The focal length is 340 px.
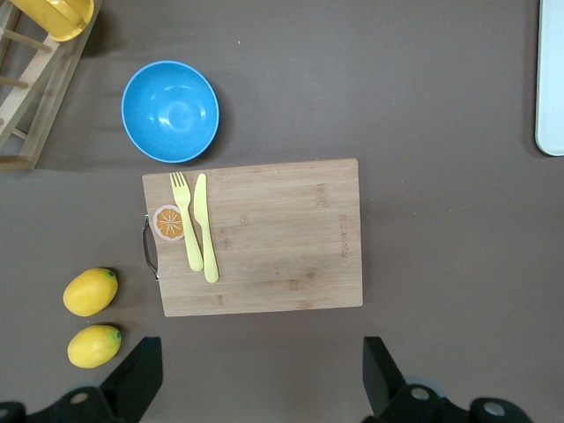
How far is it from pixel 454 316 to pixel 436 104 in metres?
0.34

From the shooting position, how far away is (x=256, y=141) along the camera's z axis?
0.52 metres

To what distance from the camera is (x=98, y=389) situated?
111 millimetres

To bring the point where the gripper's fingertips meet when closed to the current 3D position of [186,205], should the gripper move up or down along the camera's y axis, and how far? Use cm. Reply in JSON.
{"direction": "up", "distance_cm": 7.7}

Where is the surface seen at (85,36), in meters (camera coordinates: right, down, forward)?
(-0.285, -0.256, 0.485)

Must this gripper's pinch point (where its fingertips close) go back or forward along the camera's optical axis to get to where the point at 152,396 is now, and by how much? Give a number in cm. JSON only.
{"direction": "back", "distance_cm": 2.6}

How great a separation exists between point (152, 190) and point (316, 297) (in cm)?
30.7

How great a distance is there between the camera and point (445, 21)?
477 millimetres

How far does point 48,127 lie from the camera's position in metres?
0.52

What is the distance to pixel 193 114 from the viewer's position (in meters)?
0.50

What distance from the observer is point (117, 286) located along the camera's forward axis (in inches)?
21.88

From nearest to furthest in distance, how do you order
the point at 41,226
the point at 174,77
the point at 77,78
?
1. the point at 174,77
2. the point at 77,78
3. the point at 41,226

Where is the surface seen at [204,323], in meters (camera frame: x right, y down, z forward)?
(-0.136, 0.185, 0.579)

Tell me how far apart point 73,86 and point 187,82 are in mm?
184

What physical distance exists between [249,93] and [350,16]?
17.8 cm

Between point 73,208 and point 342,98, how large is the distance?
0.46 m

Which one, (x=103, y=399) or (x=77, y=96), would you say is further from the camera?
(x=77, y=96)

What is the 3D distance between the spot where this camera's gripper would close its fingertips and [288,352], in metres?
0.46

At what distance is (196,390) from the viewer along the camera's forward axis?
0.60m

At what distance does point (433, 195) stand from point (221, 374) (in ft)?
1.53

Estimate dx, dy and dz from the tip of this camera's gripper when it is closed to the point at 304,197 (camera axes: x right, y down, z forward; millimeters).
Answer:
(40, -88, 354)

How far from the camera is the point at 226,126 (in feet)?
1.69

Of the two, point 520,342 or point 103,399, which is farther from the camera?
point 520,342

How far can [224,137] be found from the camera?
0.52 m

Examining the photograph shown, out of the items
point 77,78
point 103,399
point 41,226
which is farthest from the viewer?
point 41,226

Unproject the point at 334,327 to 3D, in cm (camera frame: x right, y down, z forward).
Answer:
(8.3, 18.9, 57.3)

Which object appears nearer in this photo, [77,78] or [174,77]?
[174,77]
